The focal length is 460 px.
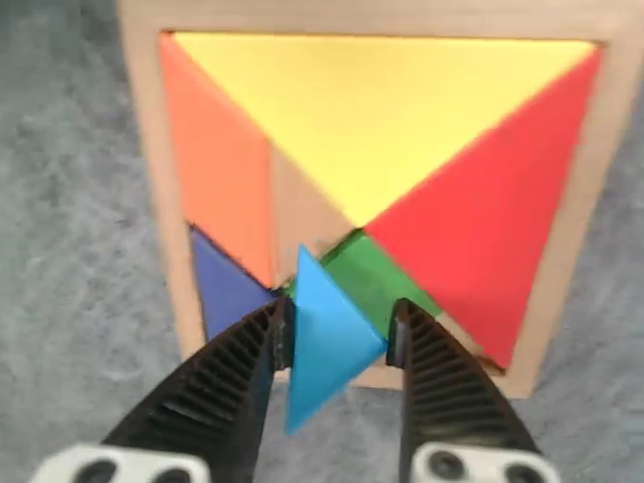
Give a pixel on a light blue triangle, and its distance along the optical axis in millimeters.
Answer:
[328, 338], 125 millimeters

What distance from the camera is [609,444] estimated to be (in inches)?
7.41

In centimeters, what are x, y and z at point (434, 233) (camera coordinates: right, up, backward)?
(3.4, 0.1, -13.3)

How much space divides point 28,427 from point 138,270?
10.8 centimetres

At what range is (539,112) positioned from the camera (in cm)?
11.5

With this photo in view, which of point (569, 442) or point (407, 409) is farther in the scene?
point (569, 442)

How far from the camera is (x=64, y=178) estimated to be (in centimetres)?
14.5

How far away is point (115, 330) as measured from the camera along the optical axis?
0.17m

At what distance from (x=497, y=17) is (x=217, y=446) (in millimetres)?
109

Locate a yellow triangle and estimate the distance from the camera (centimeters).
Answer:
(371, 111), 11.7 centimeters

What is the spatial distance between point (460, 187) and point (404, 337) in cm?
4.4

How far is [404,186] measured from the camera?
126mm

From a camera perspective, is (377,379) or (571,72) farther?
(377,379)

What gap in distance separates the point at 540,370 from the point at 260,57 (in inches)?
5.74

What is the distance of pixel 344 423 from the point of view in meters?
0.19

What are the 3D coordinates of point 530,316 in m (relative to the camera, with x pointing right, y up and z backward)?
(0.070, -0.026, -0.150)

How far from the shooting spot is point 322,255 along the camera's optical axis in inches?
5.55

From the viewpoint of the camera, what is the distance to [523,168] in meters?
0.12

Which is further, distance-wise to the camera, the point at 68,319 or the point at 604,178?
the point at 68,319
